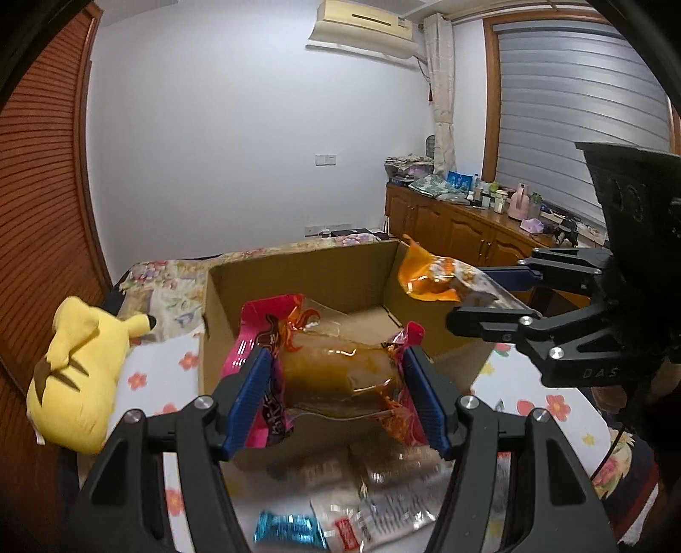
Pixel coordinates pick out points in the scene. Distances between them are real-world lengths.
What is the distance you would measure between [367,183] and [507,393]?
2.134 m

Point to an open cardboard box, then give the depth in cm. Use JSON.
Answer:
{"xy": [297, 277], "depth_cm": 38.5}

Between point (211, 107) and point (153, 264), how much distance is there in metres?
1.176

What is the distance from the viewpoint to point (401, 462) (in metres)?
0.211

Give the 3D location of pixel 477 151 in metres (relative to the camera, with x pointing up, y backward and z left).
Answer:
(1.028, -1.643, -1.083)

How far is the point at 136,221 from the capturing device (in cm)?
151.8

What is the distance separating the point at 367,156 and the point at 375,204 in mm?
452

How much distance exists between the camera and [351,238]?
1511 mm

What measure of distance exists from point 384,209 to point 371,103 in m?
0.995

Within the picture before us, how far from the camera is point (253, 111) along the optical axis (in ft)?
4.980

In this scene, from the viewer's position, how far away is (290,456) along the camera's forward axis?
21.6 cm

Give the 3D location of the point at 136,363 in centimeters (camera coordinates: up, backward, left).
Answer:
(-12.7, -30.8, 31.8)

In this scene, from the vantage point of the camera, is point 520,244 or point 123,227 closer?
point 520,244

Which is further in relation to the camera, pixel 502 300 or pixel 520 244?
pixel 520 244

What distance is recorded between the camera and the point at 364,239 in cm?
149.4

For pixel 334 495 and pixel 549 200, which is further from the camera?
pixel 549 200

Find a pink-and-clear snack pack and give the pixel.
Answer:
[336, 370]

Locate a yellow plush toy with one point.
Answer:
(81,370)

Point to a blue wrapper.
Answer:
(285, 528)

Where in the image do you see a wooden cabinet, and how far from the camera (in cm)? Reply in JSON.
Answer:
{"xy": [460, 229], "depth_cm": 153.7}

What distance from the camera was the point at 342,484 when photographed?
205mm

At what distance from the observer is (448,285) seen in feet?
0.488

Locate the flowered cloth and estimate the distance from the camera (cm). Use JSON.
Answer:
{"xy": [170, 370], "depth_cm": 31.2}
